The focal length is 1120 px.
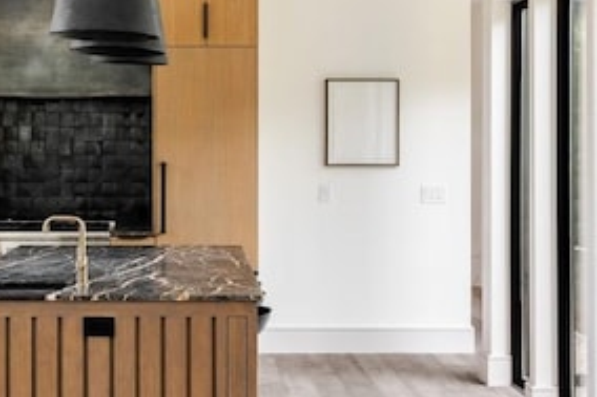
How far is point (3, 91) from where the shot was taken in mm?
7070

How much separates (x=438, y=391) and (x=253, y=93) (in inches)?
86.0

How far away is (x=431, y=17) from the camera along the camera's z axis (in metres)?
7.72

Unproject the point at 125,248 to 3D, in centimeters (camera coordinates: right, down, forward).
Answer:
(-86, 25, 554)

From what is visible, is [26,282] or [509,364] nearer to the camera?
[26,282]

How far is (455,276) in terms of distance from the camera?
25.5ft

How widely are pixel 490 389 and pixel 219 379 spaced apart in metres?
3.01

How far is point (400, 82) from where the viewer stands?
768 cm

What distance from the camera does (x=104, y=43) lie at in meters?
4.36

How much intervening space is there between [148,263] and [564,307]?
7.18 ft

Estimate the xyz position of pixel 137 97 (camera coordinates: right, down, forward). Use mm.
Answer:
(-1071, -672, 7387)

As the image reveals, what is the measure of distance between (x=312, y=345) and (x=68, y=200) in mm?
1921

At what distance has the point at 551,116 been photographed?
226 inches

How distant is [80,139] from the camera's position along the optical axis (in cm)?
751

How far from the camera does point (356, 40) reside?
7.66 metres

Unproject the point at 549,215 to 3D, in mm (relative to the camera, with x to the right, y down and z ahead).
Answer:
(1264, 81, 5797)

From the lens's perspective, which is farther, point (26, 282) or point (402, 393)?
point (402, 393)

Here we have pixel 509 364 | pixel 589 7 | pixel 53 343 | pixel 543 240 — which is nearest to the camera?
pixel 53 343

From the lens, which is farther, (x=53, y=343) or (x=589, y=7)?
(x=589, y=7)

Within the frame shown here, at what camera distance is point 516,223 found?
6.67 metres

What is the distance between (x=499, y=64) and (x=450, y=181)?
130cm

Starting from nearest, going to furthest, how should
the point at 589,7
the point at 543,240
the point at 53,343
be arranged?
1. the point at 53,343
2. the point at 589,7
3. the point at 543,240

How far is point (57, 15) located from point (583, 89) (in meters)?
2.34
